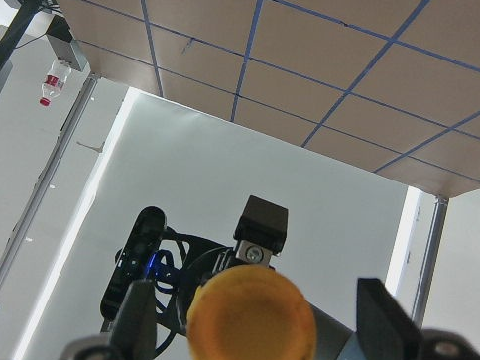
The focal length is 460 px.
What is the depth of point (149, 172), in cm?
240.5
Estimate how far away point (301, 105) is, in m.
1.16
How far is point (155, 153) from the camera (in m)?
2.43
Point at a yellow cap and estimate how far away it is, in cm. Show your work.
Position in the image: (250, 318)
Edge pixels: (187, 318), (313, 318)
Size in the image = 313 - 187 = 126 px
Actual size ~ 4.3 cm
Distance = focal length * actual size / size in the image = 460 * 4.3 / 126 = 15.7 cm
